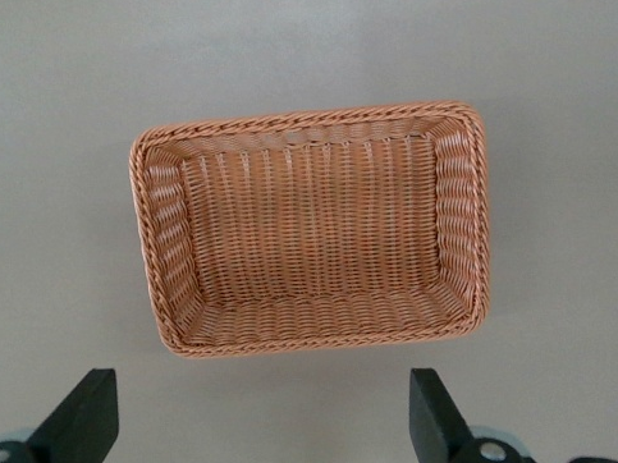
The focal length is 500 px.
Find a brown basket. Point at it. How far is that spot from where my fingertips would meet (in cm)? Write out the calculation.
Where the fingertips would meet: pixel (264, 379), depth ≈ 16.4 cm
Brown basket: pixel (305, 120), depth ≈ 46.9 cm
Ahead = object depth - fingertip depth = 46.9 - 16.4 = 30.5 cm
Right of the fingertips ≈ 1.9 cm
Down from the fingertips ≈ -13.0 cm
Straight-line distance = √(ahead² + right² + down²) = √(30.5² + 1.9² + (-13.0)²) = 33.2 cm
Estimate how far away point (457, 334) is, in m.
0.51
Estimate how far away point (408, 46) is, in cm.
51.7
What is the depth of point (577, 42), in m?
0.52
